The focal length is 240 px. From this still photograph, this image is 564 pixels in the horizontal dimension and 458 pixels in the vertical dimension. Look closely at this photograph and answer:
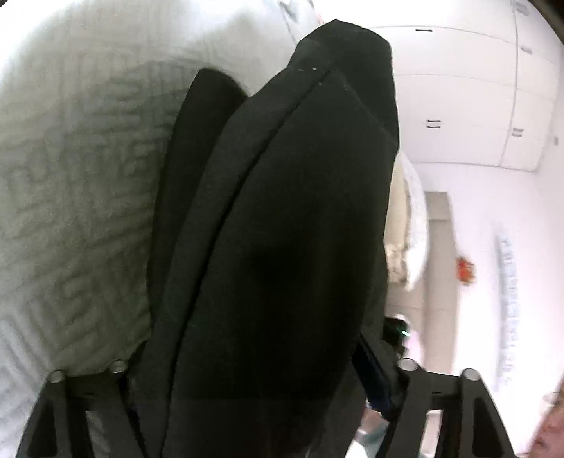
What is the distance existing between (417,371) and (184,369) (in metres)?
0.081

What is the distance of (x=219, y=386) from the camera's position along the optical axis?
0.061 metres

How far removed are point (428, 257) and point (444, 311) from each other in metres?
0.390

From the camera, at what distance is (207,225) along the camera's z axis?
77mm

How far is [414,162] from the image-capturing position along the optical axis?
2097 millimetres

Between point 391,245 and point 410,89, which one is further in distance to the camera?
point 410,89

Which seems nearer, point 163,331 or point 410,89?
point 163,331

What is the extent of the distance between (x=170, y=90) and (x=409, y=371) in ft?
0.532

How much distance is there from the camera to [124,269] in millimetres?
80

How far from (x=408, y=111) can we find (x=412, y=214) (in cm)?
113.3

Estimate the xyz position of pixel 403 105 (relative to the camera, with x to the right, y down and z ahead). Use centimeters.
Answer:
(100.0, -102.5, 161.9)

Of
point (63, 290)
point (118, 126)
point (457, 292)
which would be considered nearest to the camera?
point (63, 290)

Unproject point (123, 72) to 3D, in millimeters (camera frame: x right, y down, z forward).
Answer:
(-66, -70, 71)

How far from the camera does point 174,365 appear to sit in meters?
0.063

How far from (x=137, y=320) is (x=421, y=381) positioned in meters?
0.114

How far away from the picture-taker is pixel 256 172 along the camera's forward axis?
81 mm

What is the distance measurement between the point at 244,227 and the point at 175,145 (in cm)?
5.7

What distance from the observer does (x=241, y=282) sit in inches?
2.88

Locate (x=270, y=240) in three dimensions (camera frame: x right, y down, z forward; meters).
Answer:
(-0.004, 0.004, 0.078)

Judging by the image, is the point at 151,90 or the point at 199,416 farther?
the point at 151,90

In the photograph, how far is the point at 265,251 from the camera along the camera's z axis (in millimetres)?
77

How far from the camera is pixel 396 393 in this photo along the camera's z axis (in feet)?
0.202

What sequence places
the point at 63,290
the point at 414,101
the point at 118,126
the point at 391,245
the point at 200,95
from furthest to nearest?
the point at 414,101 → the point at 391,245 → the point at 200,95 → the point at 118,126 → the point at 63,290
